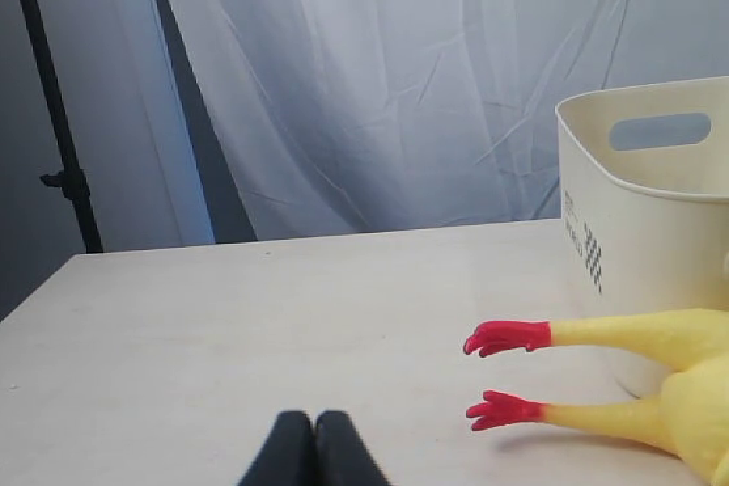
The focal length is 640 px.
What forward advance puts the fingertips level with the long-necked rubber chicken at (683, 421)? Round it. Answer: 0.17 meters
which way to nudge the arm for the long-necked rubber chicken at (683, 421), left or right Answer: Right
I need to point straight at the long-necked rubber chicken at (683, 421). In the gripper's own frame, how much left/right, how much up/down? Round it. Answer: 0.18 meters to the right; 0.10 meters down
